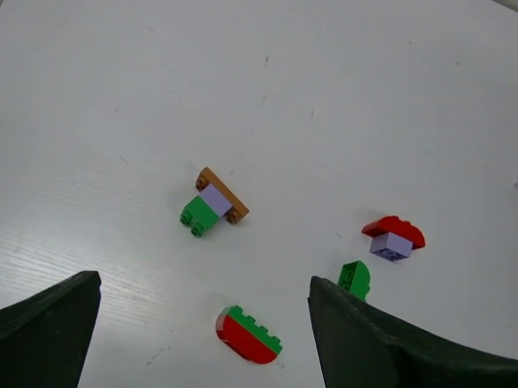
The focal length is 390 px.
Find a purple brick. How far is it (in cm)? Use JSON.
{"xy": [389, 246], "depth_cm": 42.3}
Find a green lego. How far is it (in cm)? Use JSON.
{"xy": [354, 280], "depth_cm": 40.4}
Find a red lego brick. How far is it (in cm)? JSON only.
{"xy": [389, 224], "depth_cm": 43.0}
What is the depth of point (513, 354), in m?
0.467
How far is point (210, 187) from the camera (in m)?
0.388
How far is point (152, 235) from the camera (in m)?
0.395
